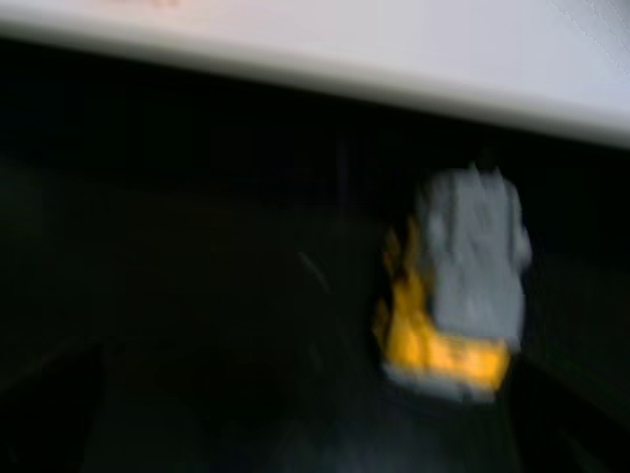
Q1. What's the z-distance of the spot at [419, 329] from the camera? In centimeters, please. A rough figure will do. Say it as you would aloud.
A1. Twenty-one centimetres

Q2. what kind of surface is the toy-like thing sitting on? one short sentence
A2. it's sitting on a dark, nearly black surface.

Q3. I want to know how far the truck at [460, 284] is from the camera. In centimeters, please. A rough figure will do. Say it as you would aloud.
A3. Twenty centimetres

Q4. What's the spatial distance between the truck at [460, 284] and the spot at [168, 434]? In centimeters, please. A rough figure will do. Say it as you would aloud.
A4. Seventeen centimetres

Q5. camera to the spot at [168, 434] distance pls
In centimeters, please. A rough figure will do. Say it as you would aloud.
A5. Twenty-two centimetres

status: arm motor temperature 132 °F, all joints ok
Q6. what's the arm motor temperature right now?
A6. 132 °F

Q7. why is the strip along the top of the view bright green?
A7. it's not green, it's whitish

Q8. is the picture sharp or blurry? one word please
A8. blurry

